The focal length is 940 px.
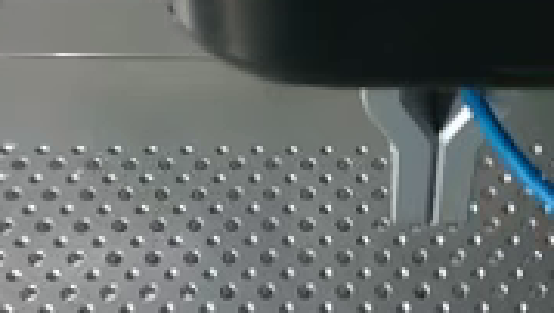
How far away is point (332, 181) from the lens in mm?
521

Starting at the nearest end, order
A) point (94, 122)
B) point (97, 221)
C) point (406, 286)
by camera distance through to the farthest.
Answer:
point (406, 286) < point (97, 221) < point (94, 122)

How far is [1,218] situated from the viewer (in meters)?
0.520

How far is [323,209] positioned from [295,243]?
27 mm

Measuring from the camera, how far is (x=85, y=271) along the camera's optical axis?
0.498 m

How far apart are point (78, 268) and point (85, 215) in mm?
32

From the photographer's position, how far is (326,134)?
0.541 meters

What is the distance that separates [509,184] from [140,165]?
20.6 cm

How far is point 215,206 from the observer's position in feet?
1.696

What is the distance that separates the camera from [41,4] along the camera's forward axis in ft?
1.998

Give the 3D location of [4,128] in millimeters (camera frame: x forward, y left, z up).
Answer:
(554, 154, 16)

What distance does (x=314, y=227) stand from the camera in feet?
1.656

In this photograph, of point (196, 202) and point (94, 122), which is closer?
point (196, 202)

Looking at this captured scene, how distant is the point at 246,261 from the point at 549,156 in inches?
7.14

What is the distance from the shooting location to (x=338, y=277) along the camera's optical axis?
0.487m

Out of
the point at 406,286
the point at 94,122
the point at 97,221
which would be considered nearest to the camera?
the point at 406,286

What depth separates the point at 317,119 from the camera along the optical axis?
547mm

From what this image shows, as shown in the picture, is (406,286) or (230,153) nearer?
(406,286)

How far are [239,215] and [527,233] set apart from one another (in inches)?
6.12

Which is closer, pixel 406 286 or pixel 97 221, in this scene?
pixel 406 286

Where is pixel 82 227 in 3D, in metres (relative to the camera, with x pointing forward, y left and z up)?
(0.516, 0.104, -0.038)

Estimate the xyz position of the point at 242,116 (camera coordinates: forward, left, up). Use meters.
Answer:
(0.551, 0.020, 0.023)

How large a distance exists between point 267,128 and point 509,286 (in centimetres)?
16.5
